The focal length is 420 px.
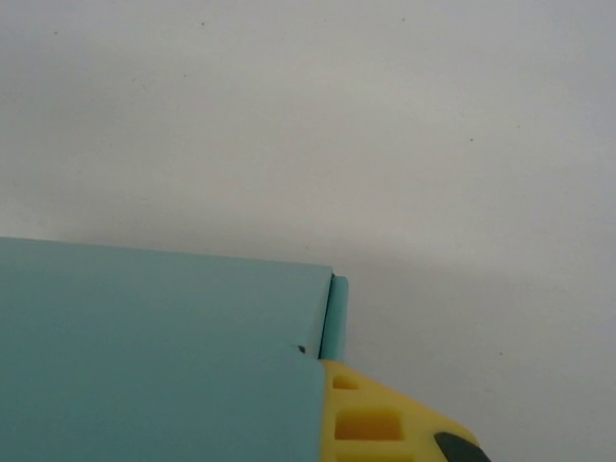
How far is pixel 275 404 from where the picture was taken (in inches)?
2.87

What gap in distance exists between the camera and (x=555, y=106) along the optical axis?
23.4cm

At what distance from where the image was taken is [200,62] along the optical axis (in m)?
0.275

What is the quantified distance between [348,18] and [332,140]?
11.6cm

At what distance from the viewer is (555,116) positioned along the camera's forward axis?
230 mm

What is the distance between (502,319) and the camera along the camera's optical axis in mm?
174

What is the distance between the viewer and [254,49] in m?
0.278

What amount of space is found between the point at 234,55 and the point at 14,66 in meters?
0.159

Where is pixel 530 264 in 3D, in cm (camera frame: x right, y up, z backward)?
(9.9, -1.5, -18.6)

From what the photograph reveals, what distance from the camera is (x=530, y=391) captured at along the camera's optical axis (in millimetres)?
159

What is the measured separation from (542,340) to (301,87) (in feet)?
0.614

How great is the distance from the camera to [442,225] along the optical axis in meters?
0.199

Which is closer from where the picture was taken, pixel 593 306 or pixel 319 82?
pixel 593 306

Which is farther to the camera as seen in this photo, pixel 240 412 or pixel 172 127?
pixel 172 127

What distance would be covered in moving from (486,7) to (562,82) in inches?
3.25

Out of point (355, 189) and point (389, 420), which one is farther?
point (355, 189)

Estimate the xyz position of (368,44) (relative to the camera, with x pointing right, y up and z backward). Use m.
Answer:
(0.039, 0.123, -0.274)

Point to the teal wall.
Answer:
(138,361)
